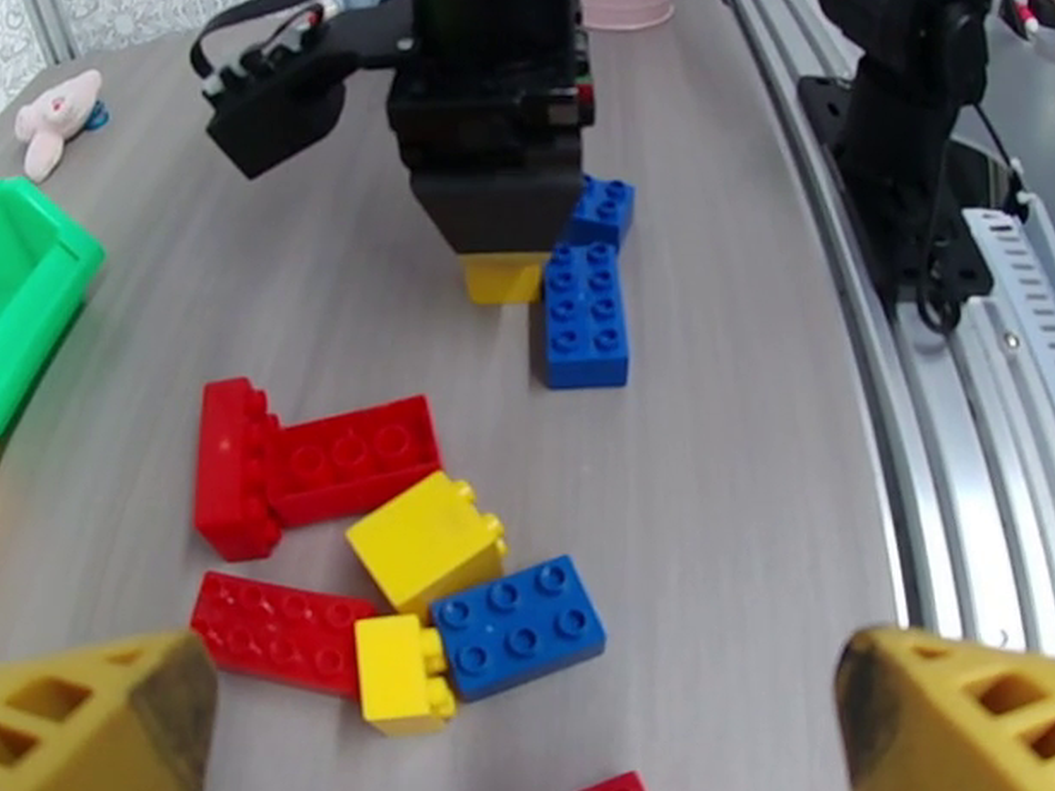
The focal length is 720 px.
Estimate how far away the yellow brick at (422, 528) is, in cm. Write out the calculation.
Real size ≈ 3.6 cm
Edges: (400, 494), (461, 589)
Apparent size = sqrt((461 - 400)^2 + (589 - 494)^2) = 113 px
Distance from the camera = focal length * real size / apparent size = 720 * 3.6 / 113 = 22.9 cm
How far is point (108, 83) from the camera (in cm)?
54.5
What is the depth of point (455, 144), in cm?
22.5
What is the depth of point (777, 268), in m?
0.322
